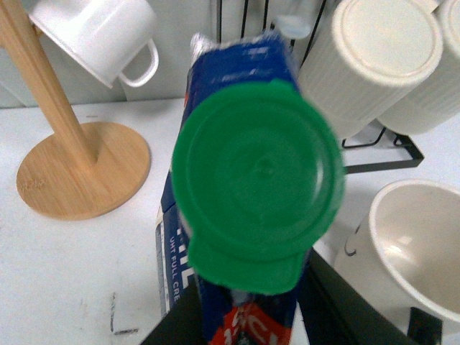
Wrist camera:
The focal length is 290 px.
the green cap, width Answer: 34 millimeters
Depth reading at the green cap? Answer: 59 millimeters
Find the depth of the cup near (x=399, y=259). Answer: 247 millimeters
